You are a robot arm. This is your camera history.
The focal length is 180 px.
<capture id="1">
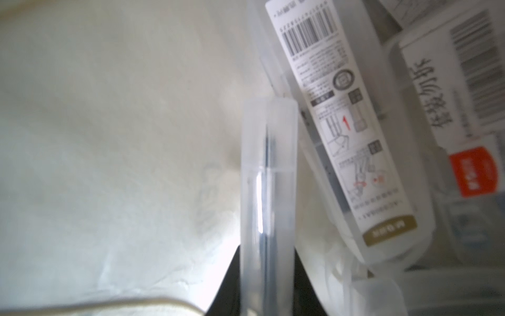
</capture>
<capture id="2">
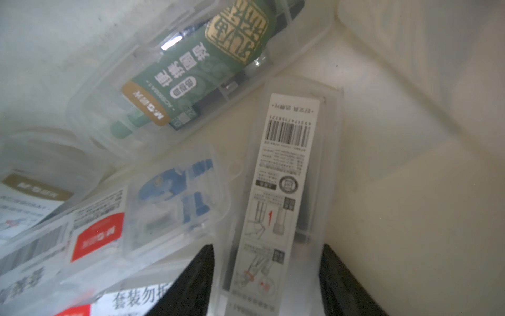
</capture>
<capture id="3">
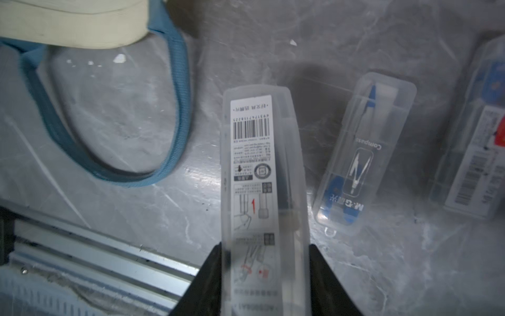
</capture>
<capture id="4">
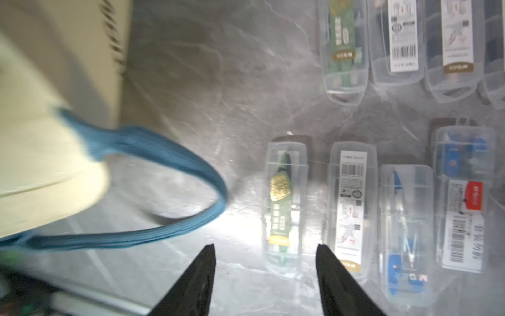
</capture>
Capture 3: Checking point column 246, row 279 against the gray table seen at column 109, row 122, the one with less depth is point column 246, row 279.
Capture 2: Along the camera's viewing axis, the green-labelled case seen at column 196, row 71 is 9.9 cm out.
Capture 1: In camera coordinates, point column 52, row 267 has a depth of 12.4 cm.
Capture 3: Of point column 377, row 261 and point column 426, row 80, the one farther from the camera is point column 377, row 261.
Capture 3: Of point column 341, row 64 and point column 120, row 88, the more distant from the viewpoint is point column 120, row 88.
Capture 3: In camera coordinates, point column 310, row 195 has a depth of 17.0 cm.
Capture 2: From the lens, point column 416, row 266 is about 8.7 cm away.
